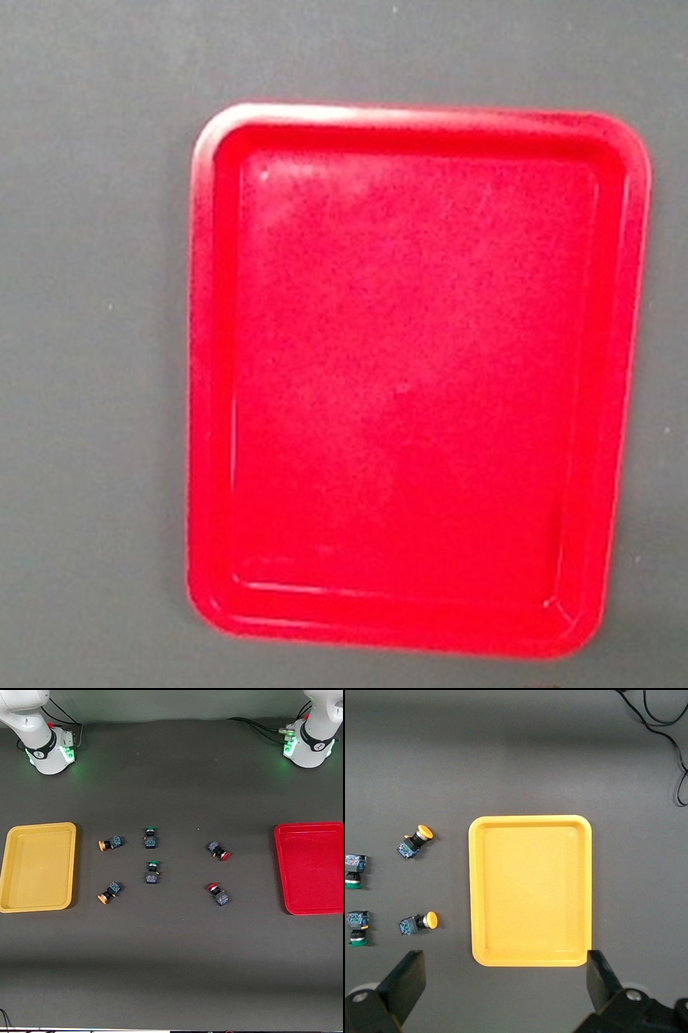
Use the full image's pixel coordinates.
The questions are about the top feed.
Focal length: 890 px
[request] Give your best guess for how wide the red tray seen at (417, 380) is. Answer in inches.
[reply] That'd be about 10.5 inches.
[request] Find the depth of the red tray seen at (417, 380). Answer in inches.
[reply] It's about 22.0 inches away.
